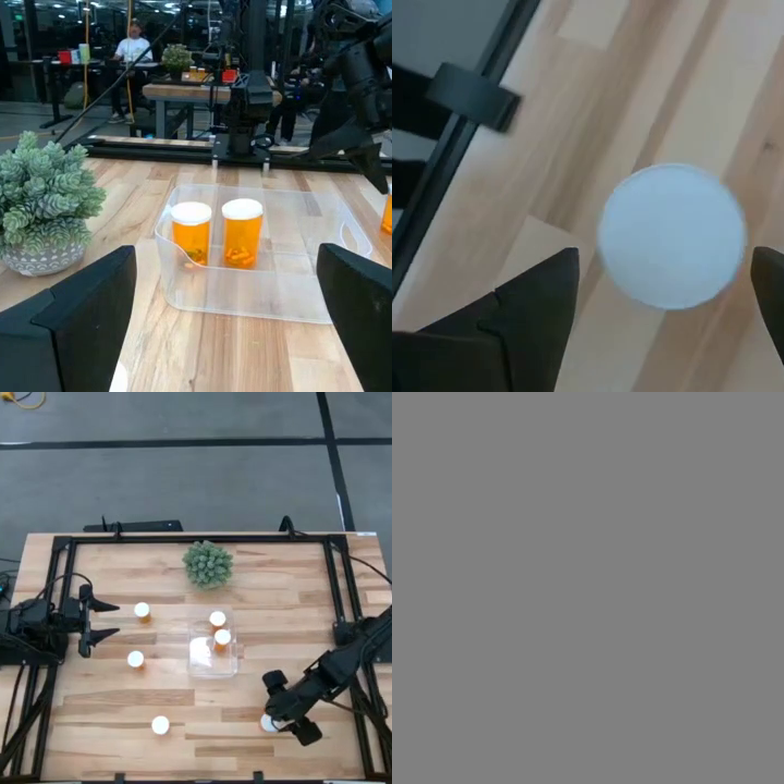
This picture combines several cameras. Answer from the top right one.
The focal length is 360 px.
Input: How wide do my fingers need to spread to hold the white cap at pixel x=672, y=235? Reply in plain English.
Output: 1.8 inches, roughly.
